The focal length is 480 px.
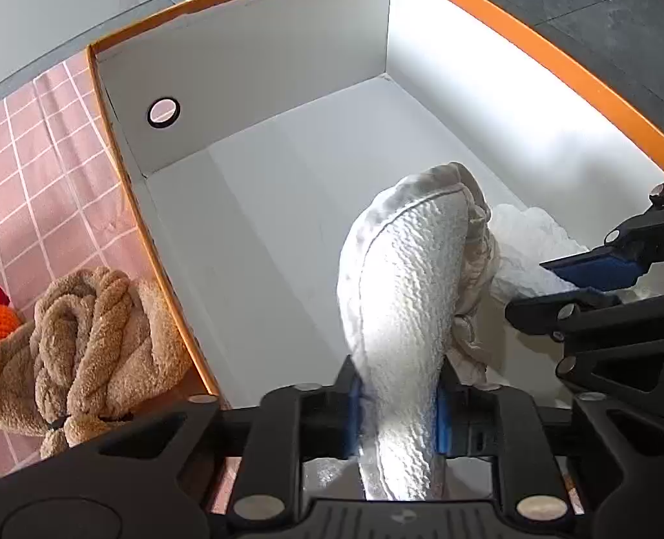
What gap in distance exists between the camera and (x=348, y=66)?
1.097 ft

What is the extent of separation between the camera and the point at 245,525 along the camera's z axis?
2.33 inches

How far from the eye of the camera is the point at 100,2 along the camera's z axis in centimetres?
115.8

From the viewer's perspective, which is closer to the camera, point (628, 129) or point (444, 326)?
point (444, 326)

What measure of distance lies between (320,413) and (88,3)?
4.941ft

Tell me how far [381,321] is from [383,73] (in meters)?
0.294

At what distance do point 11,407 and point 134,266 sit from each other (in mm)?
114

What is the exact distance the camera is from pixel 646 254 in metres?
0.149

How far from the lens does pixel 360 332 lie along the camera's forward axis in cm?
11.9

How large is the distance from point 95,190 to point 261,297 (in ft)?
0.503

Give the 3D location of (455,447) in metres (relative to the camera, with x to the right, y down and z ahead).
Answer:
(0.026, 0.040, 0.099)

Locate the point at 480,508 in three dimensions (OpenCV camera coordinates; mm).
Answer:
(19, 33, 58)

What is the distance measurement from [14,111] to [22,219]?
153 millimetres

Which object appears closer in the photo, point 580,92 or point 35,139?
point 580,92

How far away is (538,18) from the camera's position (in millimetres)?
1145

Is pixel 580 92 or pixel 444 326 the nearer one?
pixel 444 326

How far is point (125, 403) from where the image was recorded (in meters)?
0.182

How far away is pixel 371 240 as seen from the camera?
12.5 cm

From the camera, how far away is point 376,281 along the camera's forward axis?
120mm

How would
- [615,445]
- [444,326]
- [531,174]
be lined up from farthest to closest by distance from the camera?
1. [531,174]
2. [444,326]
3. [615,445]

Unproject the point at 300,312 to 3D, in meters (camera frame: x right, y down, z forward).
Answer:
(-0.016, 0.022, 0.249)

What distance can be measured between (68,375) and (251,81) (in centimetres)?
21.4

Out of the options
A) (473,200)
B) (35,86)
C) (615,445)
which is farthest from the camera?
(35,86)
